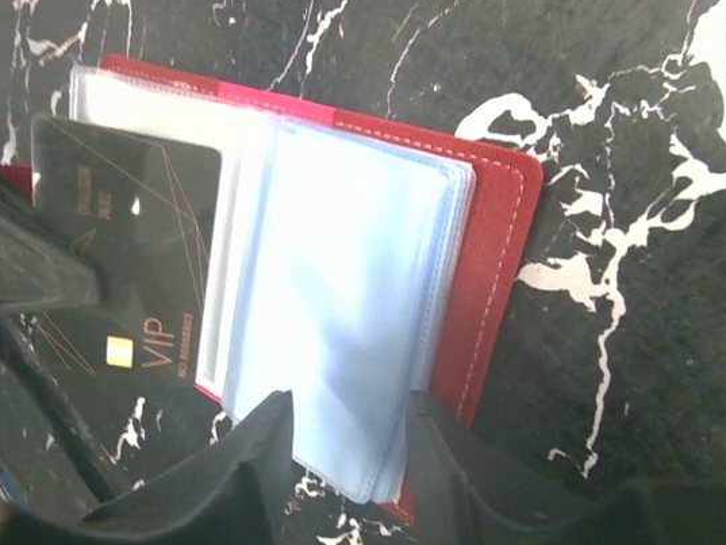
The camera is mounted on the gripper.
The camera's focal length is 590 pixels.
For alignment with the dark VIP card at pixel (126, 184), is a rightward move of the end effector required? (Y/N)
N.
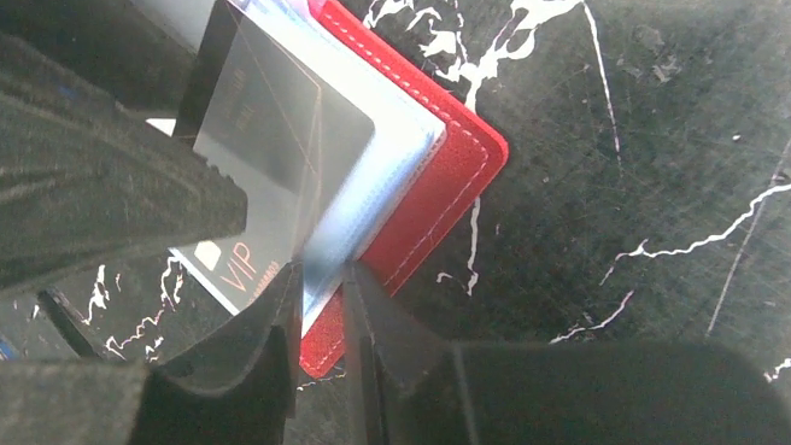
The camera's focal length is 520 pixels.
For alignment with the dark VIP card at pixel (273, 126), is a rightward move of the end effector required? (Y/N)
N.
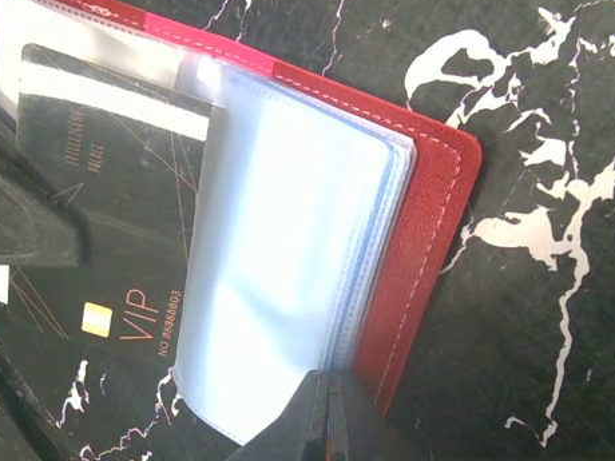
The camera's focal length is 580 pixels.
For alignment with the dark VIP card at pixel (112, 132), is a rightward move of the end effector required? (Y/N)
N.
